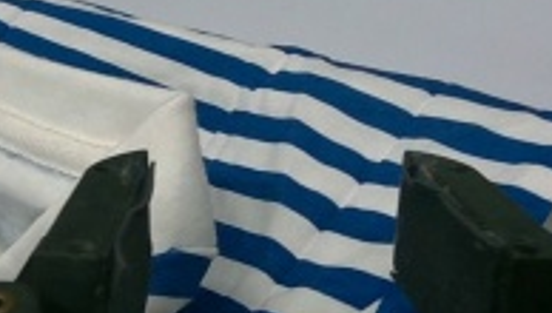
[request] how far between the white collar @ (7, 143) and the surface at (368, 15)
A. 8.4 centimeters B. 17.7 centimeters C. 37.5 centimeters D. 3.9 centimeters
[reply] B
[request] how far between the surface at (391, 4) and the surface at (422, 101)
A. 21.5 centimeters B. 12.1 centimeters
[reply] B
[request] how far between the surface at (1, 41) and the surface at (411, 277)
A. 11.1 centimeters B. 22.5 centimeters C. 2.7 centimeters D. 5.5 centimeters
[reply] B
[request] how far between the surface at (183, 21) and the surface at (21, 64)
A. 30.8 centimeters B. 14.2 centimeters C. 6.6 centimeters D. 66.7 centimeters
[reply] B
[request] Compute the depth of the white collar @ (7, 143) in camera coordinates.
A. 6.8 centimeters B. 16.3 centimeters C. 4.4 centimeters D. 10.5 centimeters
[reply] B
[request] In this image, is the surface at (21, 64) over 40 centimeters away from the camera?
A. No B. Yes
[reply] A
